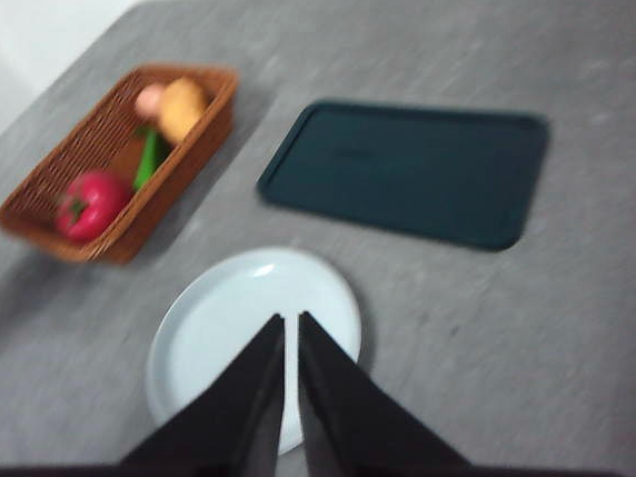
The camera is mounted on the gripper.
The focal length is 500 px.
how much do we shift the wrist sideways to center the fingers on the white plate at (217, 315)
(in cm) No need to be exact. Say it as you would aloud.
left seven centimetres

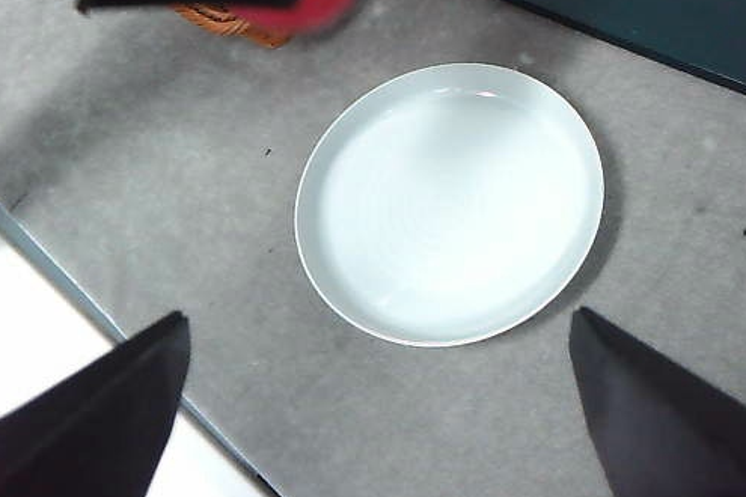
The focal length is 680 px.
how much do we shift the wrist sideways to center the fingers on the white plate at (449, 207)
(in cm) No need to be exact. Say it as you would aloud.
right four centimetres

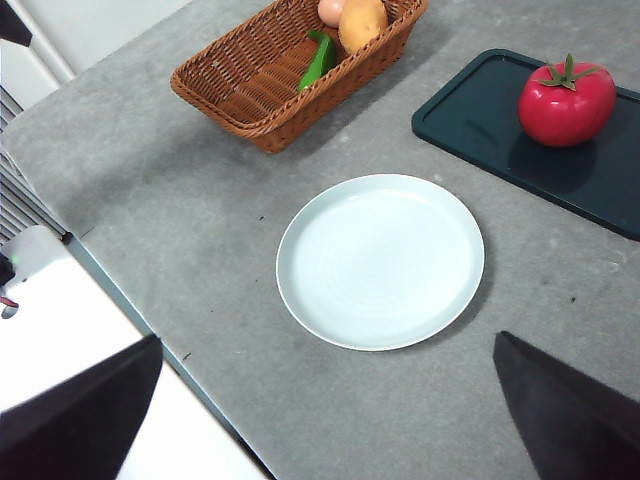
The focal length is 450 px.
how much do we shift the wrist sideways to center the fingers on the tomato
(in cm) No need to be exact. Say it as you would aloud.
right twenty-one centimetres

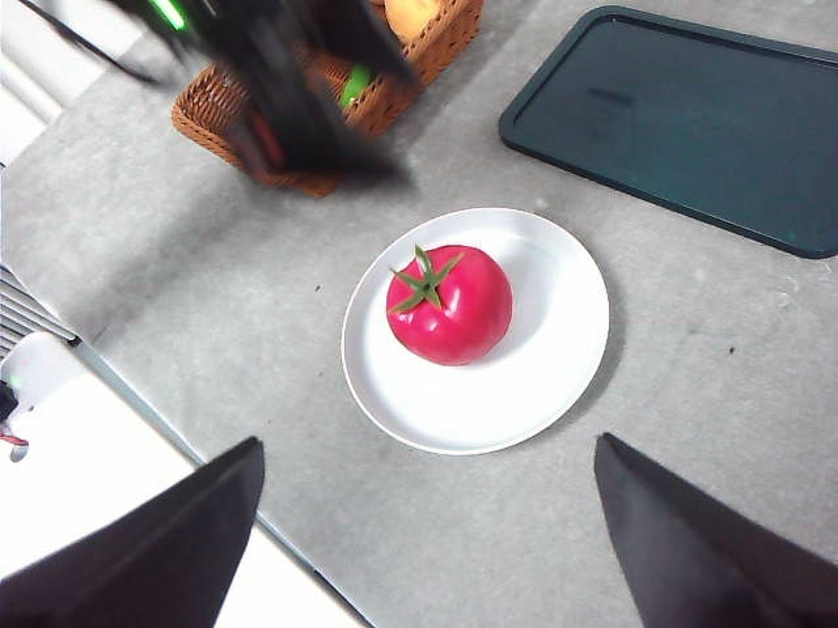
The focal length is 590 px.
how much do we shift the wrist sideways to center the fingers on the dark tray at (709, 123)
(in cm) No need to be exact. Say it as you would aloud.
right twenty centimetres

